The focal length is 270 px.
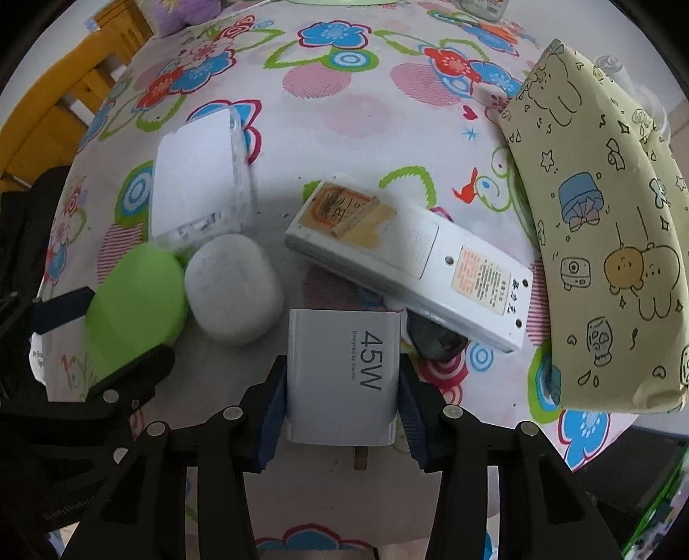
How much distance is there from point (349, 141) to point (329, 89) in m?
0.060

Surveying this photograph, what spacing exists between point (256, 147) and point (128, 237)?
0.110 m

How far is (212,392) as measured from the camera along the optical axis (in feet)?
0.408

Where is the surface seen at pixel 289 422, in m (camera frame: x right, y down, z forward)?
(-0.021, 0.049, 0.093)

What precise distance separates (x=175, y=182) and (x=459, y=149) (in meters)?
0.174

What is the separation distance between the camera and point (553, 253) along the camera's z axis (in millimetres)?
115

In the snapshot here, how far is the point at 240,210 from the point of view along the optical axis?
0.115 metres

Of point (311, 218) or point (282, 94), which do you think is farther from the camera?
point (282, 94)

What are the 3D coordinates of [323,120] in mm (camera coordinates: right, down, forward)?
(-13, -116, 149)

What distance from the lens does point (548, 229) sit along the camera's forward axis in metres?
0.117

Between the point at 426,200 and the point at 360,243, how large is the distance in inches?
2.29

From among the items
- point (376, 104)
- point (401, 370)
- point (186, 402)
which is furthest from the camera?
point (376, 104)

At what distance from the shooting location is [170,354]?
110 millimetres

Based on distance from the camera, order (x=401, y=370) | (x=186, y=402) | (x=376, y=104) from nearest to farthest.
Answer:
(x=401, y=370)
(x=186, y=402)
(x=376, y=104)

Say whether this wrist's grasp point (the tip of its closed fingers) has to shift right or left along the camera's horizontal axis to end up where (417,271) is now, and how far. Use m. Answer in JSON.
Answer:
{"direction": "right", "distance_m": 0.030}

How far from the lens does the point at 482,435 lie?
0.061 meters

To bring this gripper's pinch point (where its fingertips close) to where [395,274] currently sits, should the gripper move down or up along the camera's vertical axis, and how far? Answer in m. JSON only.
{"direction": "up", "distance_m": 0.045}

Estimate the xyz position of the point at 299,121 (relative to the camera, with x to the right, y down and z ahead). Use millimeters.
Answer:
(-29, -116, 149)

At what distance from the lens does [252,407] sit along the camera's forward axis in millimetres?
76

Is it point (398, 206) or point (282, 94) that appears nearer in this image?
point (398, 206)

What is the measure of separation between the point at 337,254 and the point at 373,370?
4.8cm

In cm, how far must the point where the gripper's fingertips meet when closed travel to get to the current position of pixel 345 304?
3.2

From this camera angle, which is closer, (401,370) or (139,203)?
(401,370)

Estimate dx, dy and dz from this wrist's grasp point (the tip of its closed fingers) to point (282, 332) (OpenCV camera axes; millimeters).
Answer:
(-31, -18, 0)

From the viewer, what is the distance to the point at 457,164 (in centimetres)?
14.4

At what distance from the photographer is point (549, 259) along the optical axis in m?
0.119

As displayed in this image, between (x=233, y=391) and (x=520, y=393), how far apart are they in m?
0.163
